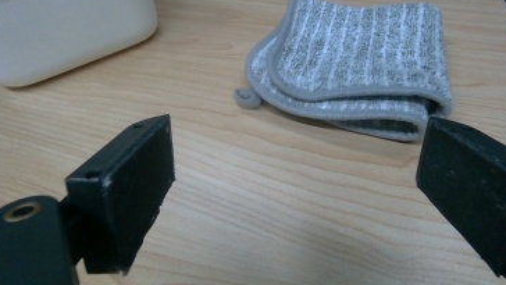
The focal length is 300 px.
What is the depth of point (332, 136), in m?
0.22
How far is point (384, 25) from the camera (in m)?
0.27
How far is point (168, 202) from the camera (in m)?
0.19
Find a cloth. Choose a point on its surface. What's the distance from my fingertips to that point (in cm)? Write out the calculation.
Where the fingertips would meet: pixel (288, 135), depth ≈ 11.2 cm
Cloth: pixel (360, 63), depth ≈ 24.2 cm
Forward = object depth - fingertip depth = 24.2 - 11.2 = 13.0 cm
Right of the fingertips ≈ 6.8 cm
Down from the fingertips ≈ -5.0 cm
Distance = sqrt(forward^2 + right^2 + down^2) = sqrt(13.0^2 + 6.8^2 + (-5.0)^2) = 15.5 cm
